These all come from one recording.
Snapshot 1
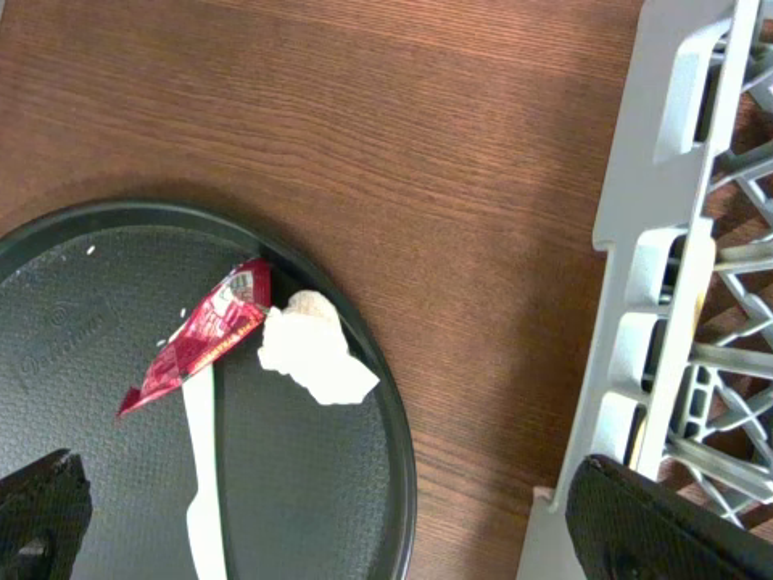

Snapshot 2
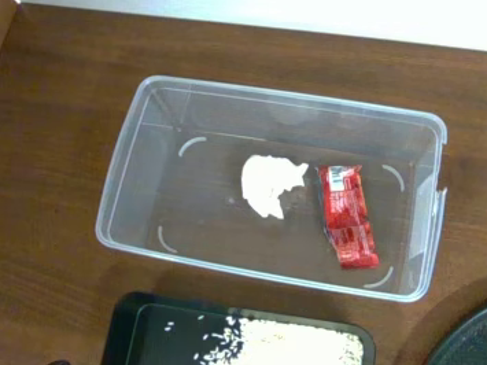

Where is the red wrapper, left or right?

Right.

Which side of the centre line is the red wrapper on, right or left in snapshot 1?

Left.

